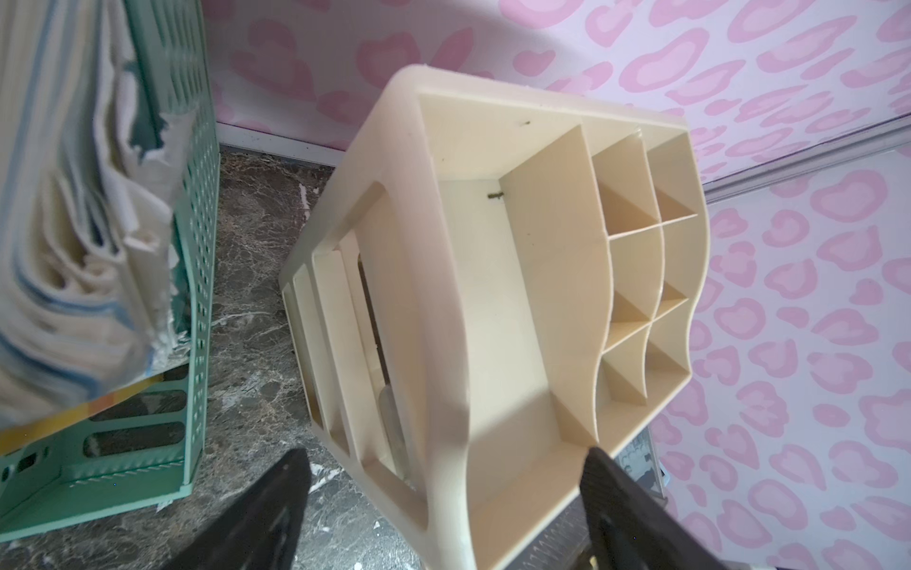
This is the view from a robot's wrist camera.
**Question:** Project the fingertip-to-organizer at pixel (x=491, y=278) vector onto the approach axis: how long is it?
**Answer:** 8.6 centimeters

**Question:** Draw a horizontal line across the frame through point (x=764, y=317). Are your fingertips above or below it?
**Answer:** below

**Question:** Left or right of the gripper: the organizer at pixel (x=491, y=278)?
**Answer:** right

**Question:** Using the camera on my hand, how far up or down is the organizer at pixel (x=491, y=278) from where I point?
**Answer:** up by 1.6 centimeters

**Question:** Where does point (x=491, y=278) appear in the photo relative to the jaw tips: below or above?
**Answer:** above

